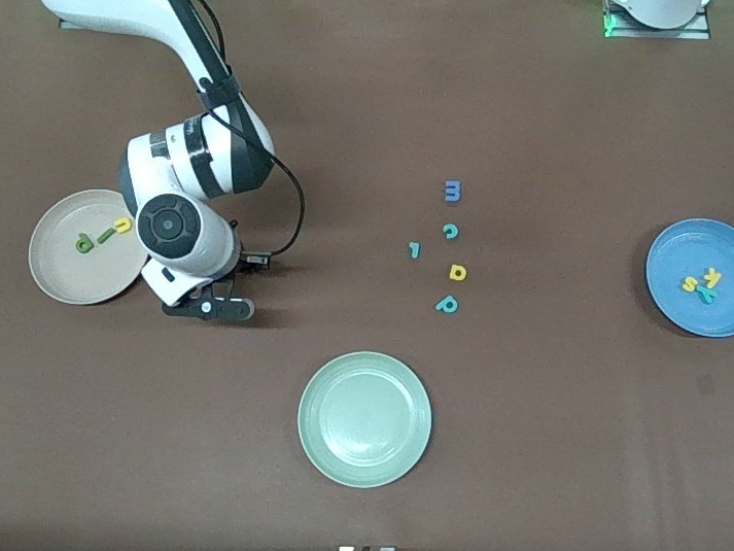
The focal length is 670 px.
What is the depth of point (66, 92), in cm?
122.3
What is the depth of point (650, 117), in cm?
119.8
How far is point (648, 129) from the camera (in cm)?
119.1
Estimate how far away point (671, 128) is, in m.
1.188
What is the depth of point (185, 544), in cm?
97.3
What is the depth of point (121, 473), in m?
1.005
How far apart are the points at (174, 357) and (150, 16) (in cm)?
54.9
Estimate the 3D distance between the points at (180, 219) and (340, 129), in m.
0.518
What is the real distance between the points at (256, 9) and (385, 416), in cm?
79.3
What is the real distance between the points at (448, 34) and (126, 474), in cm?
93.1
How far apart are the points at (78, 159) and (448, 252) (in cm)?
66.5
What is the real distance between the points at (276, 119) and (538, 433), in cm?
69.1
